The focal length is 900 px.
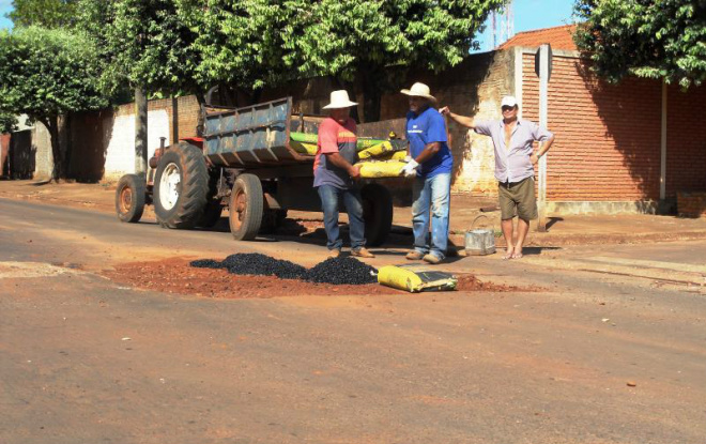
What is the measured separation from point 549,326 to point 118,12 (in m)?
19.8

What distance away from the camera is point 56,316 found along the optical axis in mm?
6605

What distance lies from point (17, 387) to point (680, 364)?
394 centimetres

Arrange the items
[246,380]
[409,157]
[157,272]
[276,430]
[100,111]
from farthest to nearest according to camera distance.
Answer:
[100,111]
[409,157]
[157,272]
[246,380]
[276,430]

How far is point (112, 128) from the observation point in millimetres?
36062

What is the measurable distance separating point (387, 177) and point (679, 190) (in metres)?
11.7

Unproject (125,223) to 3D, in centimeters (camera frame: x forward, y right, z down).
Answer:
(1608, -406, 2)

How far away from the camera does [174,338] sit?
5.96 metres

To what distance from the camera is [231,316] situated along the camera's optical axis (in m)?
6.76

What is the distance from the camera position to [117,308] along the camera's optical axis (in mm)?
6945

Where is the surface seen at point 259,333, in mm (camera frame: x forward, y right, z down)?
(6195, -645, 766)

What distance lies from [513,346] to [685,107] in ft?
51.9

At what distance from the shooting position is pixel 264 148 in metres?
11.8

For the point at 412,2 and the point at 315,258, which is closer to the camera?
the point at 315,258

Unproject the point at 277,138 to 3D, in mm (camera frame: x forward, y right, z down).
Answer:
(11547, -968, -1071)

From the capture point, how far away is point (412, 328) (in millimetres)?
6477

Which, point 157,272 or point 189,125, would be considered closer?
point 157,272

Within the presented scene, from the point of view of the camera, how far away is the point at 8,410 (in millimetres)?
4414

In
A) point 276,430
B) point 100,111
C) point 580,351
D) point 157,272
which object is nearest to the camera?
point 276,430

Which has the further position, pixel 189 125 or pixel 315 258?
pixel 189 125

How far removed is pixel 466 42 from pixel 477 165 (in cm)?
268

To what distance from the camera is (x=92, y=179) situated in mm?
37688

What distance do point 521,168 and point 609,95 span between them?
30.4 feet
